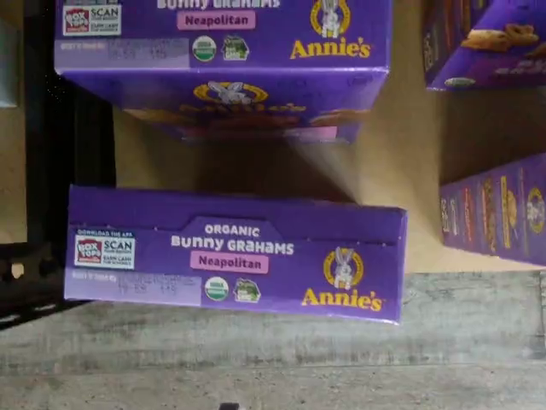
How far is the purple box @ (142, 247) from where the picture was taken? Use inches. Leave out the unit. 8.2
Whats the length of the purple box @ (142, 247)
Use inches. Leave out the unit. 5.3
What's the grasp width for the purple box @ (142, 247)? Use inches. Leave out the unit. 1.7
